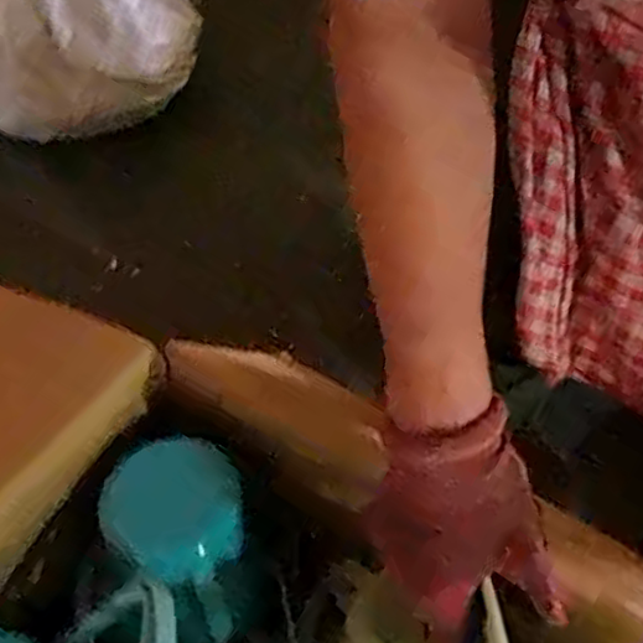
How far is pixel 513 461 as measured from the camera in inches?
15.26

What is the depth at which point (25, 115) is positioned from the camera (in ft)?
4.040

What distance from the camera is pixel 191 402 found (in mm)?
650

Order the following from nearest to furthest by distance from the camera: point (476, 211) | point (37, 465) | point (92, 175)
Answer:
1. point (476, 211)
2. point (37, 465)
3. point (92, 175)

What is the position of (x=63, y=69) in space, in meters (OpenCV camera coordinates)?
(-0.407, -0.396, 1.232)

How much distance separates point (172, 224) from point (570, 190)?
0.947m

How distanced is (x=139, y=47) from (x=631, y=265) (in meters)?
0.948

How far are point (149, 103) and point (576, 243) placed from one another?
0.935 metres

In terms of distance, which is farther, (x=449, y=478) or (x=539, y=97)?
(x=539, y=97)

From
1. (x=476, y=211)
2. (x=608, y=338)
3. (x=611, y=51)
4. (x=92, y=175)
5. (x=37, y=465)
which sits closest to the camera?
(x=476, y=211)

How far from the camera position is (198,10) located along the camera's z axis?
1.384 meters

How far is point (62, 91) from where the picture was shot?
4.026ft

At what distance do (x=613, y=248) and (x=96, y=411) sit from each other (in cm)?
35.9

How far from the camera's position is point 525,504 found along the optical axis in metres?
0.388

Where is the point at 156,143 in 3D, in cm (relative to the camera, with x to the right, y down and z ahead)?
(-29.1, -31.5, 139.4)

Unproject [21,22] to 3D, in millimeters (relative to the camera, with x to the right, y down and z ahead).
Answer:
(-460, -456, 1186)

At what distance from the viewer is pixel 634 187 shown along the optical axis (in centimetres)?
50.7

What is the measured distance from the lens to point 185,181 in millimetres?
1460

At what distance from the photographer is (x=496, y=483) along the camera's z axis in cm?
38.5

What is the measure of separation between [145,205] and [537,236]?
0.980 m

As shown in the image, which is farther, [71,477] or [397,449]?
[71,477]

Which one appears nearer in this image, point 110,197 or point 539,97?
point 539,97

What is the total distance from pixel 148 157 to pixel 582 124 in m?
0.992
